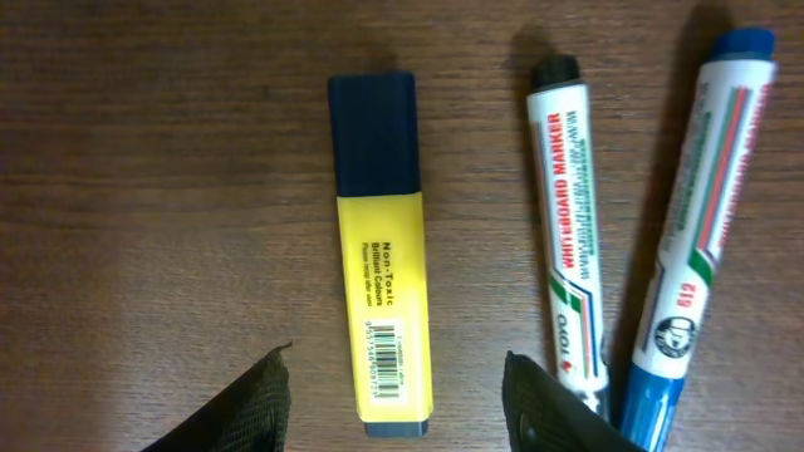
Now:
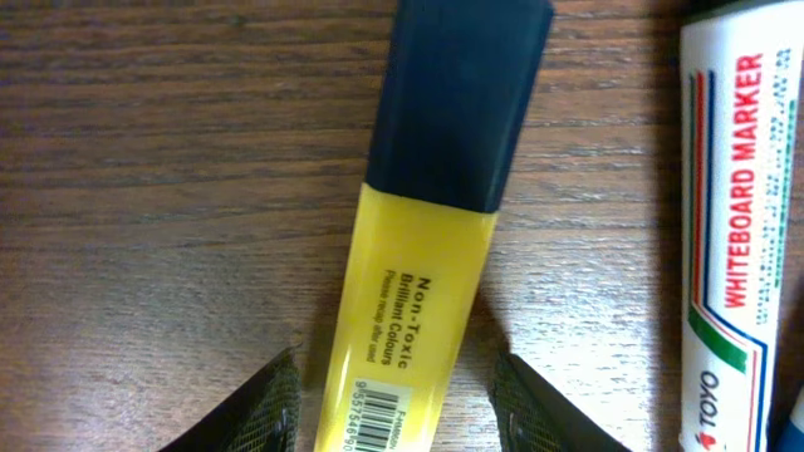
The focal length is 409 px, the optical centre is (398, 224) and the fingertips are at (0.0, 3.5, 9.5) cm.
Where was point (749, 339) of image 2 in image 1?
[579, 289]
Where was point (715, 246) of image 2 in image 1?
[553, 228]
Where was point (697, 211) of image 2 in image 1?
[544, 207]
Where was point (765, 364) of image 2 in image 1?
[592, 306]
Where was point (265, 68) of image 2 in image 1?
[280, 116]
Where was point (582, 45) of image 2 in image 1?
[473, 104]
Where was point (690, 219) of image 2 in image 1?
[543, 213]
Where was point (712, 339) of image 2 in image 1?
[560, 291]
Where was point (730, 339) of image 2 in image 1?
[570, 290]
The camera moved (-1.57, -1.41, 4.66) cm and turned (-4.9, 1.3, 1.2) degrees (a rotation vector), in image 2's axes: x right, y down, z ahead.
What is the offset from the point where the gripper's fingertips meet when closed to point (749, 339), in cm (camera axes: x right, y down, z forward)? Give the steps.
In image 1: (579, 289)
Lens distortion: small
Without the rotation = (579, 289) rotated by (4.9, -1.3, -1.2) degrees = (567, 249)
Parallax in x = 567 - 749 = -182 px
Pixels from centre = 567 - 398 = 169 px
Depth = (focal length · move right - pixels from centre · move ahead) / parallax = (409 · (-1.57) - 169 · 4.66) / (-182) = (-642.13 - 787.54) / (-182) = -1429.67 / (-182) = 7.9 cm
Right of the camera = (x - centre x) · depth / focal length = (749 - 398) · 7.9 / 409 = 6.8 cm
Down from the camera = (y - centre y) · depth / focal length = (339 - 224) · 7.9 / 409 = 2.2 cm
Offset = (right, down, depth) - fingertips = (6.8, 2.2, 7.9) - (0.0, 3.5, 9.5) = (6.8, -1.3, -1.6) cm
Is that point where the fingertips would close? no
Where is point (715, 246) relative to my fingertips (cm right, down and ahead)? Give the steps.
In image 1: (553, 228)
Lens distortion: small
Without the rotation = (553, 228) rotated by (4.9, -1.3, -1.2) degrees = (543, 190)
Parallax in x = 543 - 715 = -172 px
Pixels from centre = 543 - 398 = 145 px
Depth = (focal length · move right - pixels from centre · move ahead) / parallax = (409 · (-1.57) - 145 · 4.66) / (-172) = (-642.13 - 675.7) / (-172) = -1317.83 / (-172) = 7.7 cm
Right of the camera = (x - centre x) · depth / focal length = (715 - 398) · 7.7 / 409 = 6.0 cm
Down from the camera = (y - centre y) · depth / focal length = (246 - 224) · 7.7 / 409 = 0.4 cm
Offset = (right, down, depth) - fingertips = (6.0, 0.4, 7.7) - (0.0, 3.5, 9.5) = (6.0, -3.1, -1.8) cm
Is that point where the fingertips would close? no
